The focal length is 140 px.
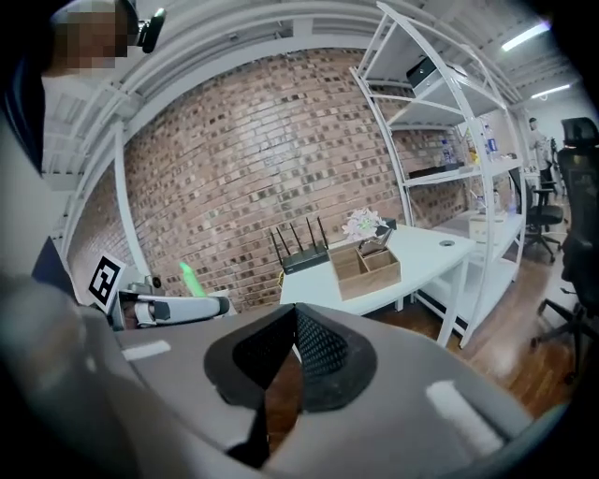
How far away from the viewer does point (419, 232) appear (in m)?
0.60

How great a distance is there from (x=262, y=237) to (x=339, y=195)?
55.9 centimetres

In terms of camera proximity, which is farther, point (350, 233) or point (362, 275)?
point (350, 233)

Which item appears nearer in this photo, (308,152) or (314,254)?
(314,254)

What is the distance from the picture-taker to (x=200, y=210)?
86.1 cm

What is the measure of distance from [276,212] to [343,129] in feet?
2.32

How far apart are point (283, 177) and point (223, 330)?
0.88 metres

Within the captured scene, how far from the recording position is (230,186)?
83.6cm

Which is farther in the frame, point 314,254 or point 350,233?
point 314,254

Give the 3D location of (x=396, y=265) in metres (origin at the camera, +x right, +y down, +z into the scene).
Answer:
(0.276, 0.079, 0.351)

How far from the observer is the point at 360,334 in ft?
0.20

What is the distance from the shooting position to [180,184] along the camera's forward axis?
82.1cm

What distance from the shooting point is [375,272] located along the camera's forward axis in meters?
0.36

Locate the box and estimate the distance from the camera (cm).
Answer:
(366, 266), 38.6 cm

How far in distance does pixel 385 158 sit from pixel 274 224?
2.874 feet

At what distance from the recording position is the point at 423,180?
606 millimetres

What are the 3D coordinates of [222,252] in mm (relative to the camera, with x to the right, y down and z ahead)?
(-536, 103, 917)

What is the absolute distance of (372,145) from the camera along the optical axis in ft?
2.59
